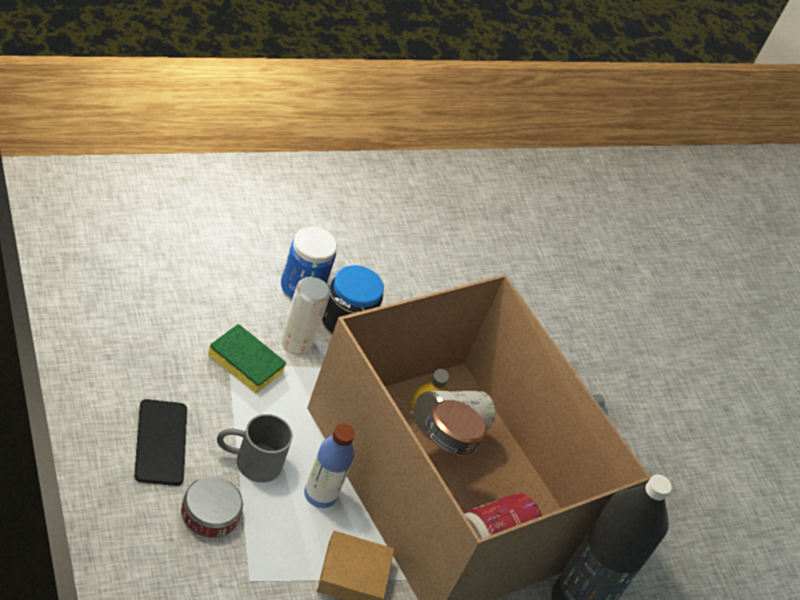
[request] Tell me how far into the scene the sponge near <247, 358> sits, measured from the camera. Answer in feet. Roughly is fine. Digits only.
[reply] 7
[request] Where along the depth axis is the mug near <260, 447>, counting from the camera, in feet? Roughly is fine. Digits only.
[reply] 7
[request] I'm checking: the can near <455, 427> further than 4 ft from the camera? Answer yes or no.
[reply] yes
